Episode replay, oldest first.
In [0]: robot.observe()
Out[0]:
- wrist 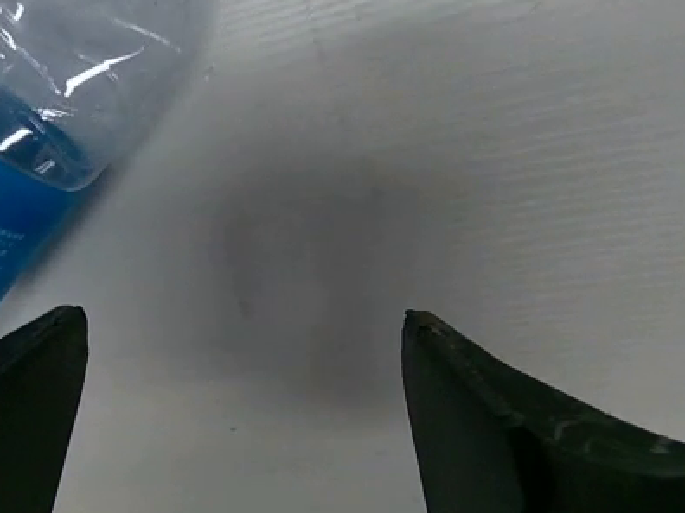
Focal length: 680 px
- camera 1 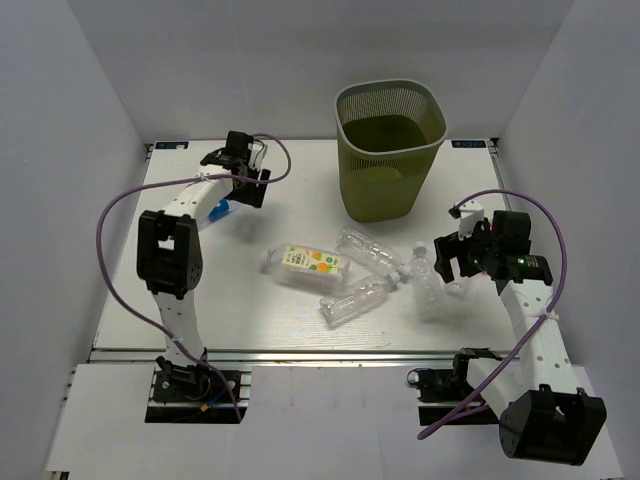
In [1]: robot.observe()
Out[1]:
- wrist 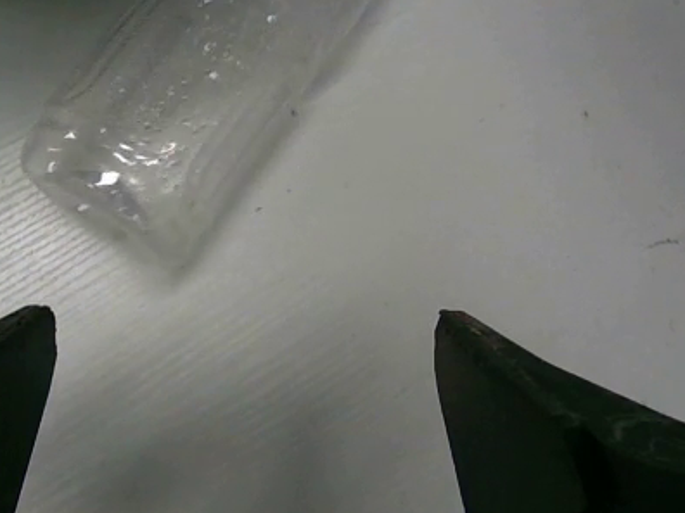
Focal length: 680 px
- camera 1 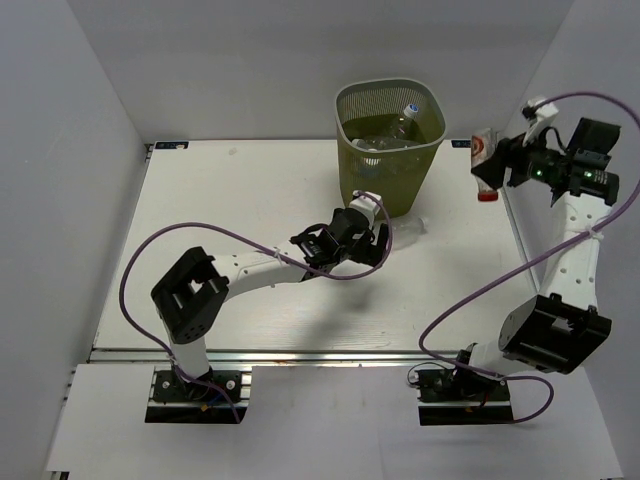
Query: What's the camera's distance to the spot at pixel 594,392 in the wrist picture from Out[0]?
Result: About 24.3 cm
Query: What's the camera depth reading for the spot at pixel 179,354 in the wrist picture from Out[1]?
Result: About 24.5 cm
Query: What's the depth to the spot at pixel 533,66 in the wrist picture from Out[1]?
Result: About 30.1 cm
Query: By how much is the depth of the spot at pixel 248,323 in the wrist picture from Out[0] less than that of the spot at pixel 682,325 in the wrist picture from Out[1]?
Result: 7.1 cm
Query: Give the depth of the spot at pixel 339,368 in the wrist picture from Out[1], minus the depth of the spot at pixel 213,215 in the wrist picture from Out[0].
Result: 3.6 cm
